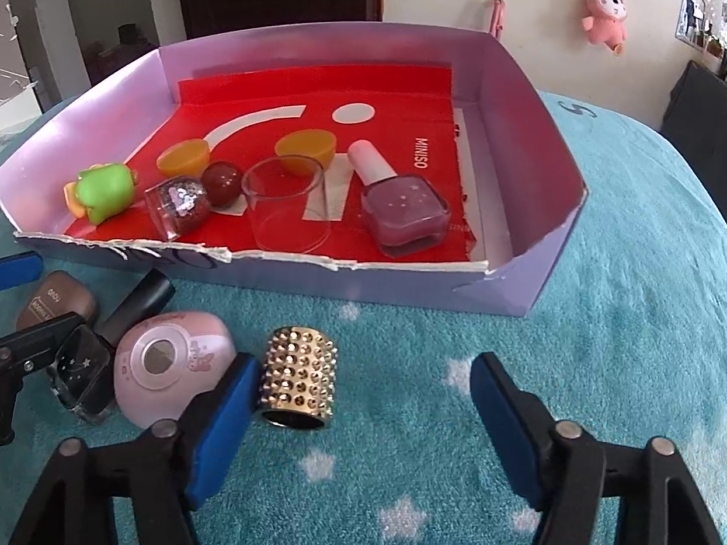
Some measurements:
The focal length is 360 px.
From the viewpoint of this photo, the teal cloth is 9 cm away.
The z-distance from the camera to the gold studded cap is 11 cm.
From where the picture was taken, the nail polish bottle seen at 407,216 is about 15 cm away.
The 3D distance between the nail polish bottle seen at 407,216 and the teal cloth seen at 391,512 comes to 12 cm.
